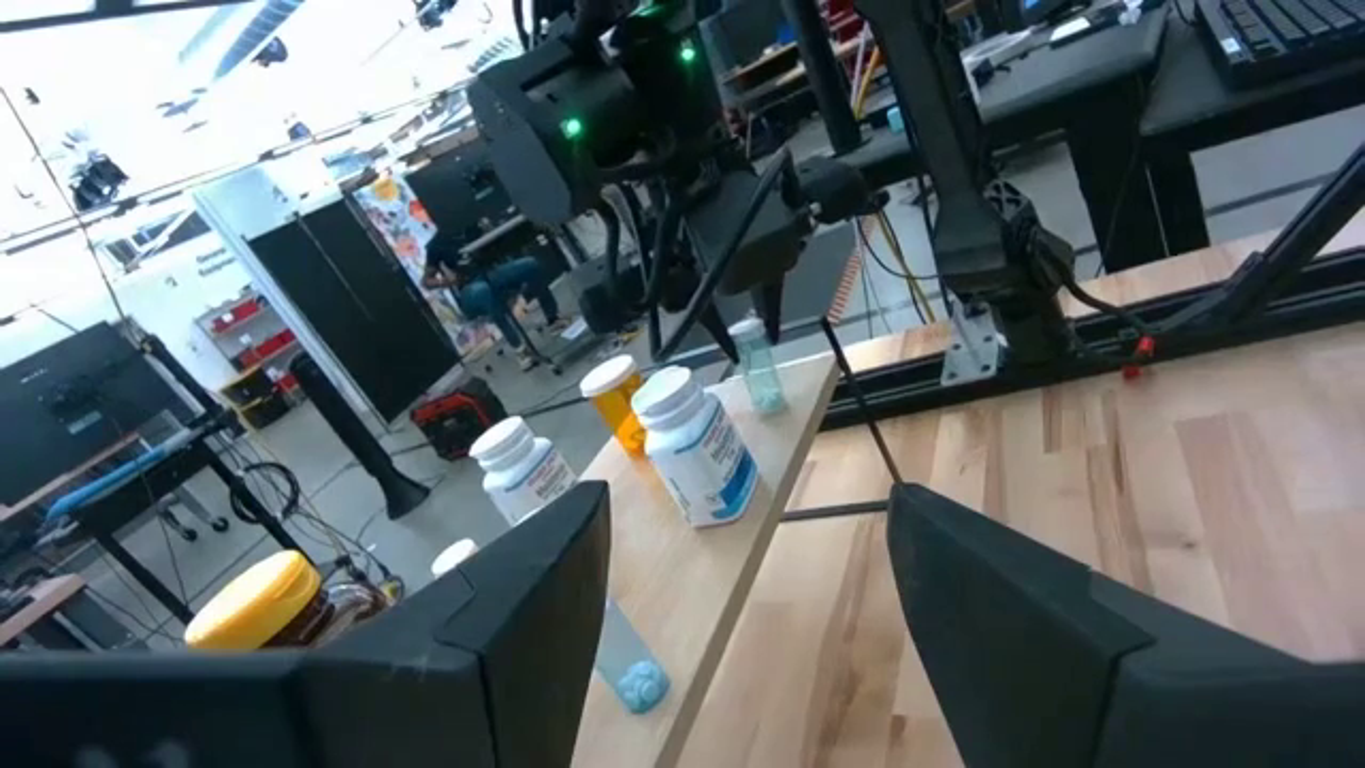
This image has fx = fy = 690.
To fit around the white bottle at (694,446), the fingers should spread 0.05 meters.
Measured from the camera, the white bottle at (694,446) is 0.37 meters away.
At full length, the white bottle at (694,446) measures close to 0.09 meters.
The estimated depth of the white cap at (619,370) from the camera is 0.51 meters.
By my estimate, the yellow cap at (263,598) is 0.25 meters from the camera.
